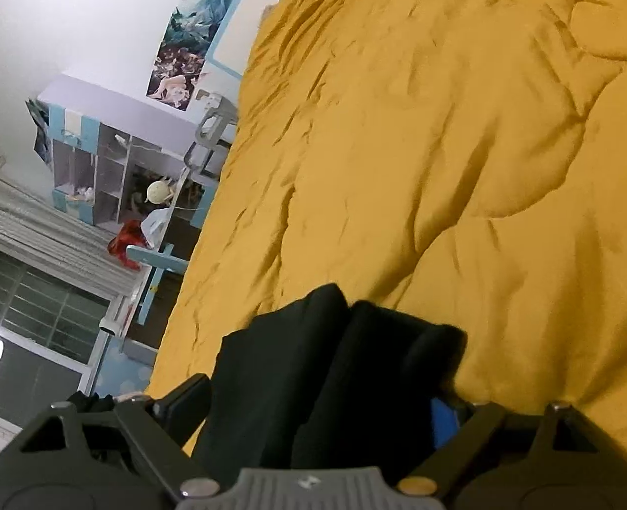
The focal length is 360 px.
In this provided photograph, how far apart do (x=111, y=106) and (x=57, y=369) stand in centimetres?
215.5

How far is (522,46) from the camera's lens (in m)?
0.14

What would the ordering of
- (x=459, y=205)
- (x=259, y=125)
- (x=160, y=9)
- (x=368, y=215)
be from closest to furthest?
(x=459, y=205)
(x=368, y=215)
(x=259, y=125)
(x=160, y=9)

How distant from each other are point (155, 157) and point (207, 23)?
41.17 inches

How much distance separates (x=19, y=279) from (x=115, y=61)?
2168 millimetres

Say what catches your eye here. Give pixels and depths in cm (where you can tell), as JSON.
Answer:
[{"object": "quilt", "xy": [487, 158], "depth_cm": 14.1}, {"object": "window", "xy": [17, 331]}]

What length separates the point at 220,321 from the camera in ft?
1.75

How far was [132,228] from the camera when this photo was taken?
9.443 ft

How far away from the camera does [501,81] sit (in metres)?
0.14

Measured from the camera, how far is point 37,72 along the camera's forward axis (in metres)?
1.91

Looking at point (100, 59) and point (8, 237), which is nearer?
point (100, 59)

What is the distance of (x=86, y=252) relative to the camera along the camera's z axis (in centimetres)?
281.9

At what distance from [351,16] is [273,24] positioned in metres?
0.71

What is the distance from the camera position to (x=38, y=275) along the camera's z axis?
2.76 meters

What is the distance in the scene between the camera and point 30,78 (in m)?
1.94

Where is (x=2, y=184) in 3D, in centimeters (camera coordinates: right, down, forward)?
(-295.5, -78.6, 257.4)

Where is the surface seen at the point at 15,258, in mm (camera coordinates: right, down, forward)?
(-2829, -61, 2681)
